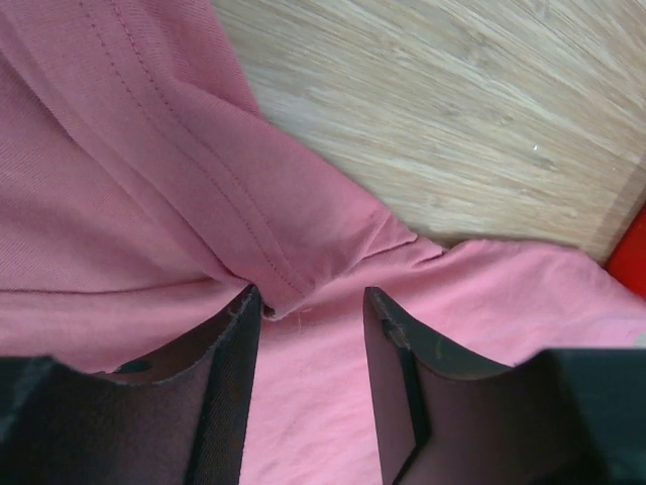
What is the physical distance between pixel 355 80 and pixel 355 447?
23.1 centimetres

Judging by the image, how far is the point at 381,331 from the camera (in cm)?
11.1

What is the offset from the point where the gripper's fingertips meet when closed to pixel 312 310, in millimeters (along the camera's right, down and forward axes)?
(-2, 12, 32)

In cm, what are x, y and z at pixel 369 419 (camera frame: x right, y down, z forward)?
(3.0, 11.4, 25.6)

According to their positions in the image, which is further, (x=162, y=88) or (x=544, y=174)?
(x=544, y=174)

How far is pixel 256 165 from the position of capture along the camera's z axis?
135mm

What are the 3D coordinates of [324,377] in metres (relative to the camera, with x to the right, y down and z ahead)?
(0.000, 0.070, 0.210)

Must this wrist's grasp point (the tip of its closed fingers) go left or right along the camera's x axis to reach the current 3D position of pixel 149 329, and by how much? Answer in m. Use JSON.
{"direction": "left", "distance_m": 0.061}

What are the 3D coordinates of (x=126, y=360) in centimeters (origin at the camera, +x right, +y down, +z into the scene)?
(-7.4, 4.3, 14.7)

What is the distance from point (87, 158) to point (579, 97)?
0.741 ft

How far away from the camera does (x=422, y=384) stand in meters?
0.071

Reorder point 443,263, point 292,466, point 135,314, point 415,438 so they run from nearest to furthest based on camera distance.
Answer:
1. point 415,438
2. point 135,314
3. point 443,263
4. point 292,466

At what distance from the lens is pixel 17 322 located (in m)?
0.124

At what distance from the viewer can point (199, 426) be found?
71mm

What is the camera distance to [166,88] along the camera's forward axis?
113mm

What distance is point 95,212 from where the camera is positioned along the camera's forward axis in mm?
122

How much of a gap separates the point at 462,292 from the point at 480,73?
11.4 centimetres

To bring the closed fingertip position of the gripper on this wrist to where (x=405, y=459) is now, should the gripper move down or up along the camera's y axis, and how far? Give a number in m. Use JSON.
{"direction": "down", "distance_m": 0.027}

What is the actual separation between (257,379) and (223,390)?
0.105m

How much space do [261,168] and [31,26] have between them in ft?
0.228

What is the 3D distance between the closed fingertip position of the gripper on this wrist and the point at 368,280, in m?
0.046

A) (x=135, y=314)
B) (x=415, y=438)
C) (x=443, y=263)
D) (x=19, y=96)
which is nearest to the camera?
(x=415, y=438)

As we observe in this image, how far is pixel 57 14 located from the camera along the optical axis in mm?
94

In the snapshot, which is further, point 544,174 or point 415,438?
point 544,174

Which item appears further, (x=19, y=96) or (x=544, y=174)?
(x=544, y=174)

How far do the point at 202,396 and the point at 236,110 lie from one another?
0.087 m

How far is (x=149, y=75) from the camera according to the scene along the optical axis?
4.32 inches
